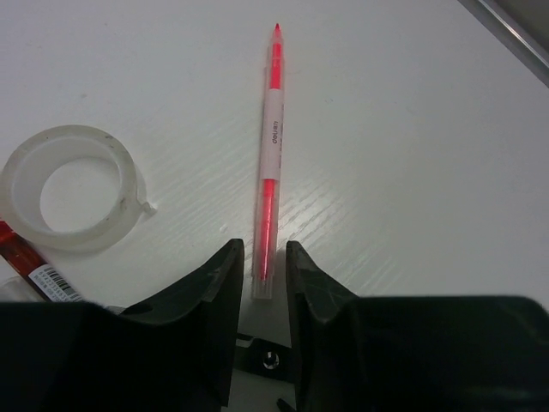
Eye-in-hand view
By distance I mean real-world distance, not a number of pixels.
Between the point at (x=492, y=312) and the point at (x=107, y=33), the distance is 0.199 m.
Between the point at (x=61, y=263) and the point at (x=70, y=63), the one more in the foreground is the point at (x=61, y=263).
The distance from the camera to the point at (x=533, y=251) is 0.177 m.
